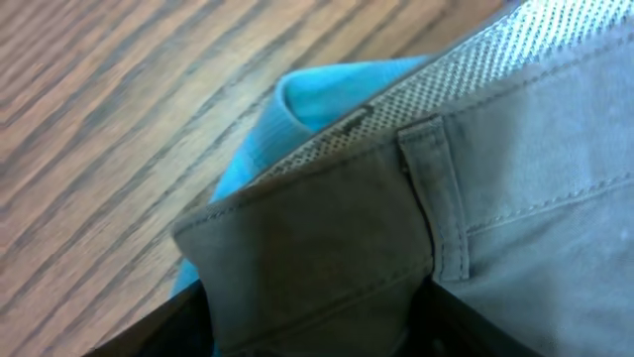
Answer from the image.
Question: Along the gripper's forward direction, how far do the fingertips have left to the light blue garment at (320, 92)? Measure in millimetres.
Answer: 25 mm.

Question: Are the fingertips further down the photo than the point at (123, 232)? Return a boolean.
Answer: True.

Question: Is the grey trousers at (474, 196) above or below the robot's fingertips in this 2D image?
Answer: Above.

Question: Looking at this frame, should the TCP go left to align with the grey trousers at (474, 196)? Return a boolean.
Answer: False

